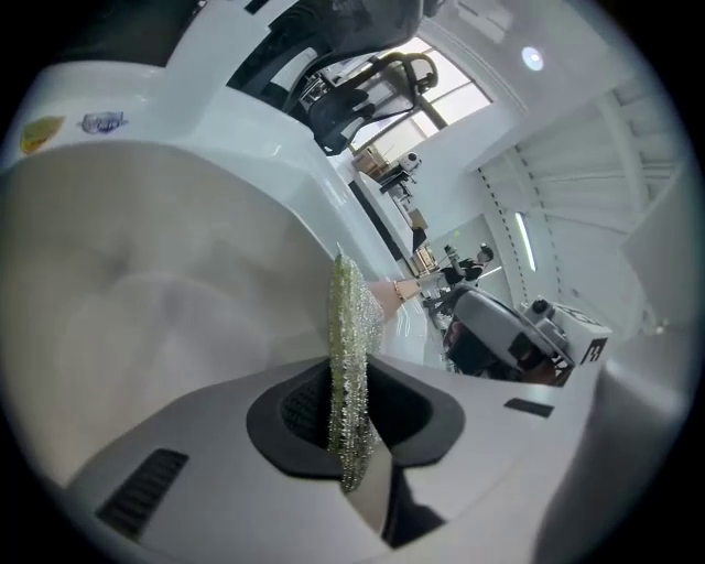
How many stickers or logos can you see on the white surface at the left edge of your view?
Two.
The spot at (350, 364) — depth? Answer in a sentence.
In this image, the depth of the spot at (350, 364) is roughly 8.0 centimeters.
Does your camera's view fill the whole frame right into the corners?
No, the fisheye lens gives a round view with dark corners.
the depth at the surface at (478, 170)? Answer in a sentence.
The camera sees the surface at (478, 170) at a depth of 301.7 centimeters.
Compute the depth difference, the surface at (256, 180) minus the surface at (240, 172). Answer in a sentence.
Along the optical axis, the surface at (256, 180) lies beyond the surface at (240, 172) by 2.9 centimeters.
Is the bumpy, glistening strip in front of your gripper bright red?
No, it is a pale greenish, silvery colour.
